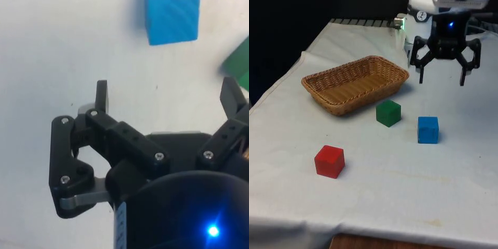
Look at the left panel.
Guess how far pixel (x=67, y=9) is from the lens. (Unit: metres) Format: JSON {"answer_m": 0.363}
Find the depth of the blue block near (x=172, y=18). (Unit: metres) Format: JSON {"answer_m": 0.315}
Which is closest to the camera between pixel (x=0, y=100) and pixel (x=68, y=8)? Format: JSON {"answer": "pixel (x=68, y=8)"}
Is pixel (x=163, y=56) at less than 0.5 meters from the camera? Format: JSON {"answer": true}
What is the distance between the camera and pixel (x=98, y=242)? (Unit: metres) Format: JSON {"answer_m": 0.620}
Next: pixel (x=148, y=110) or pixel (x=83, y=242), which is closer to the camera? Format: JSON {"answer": "pixel (x=148, y=110)"}
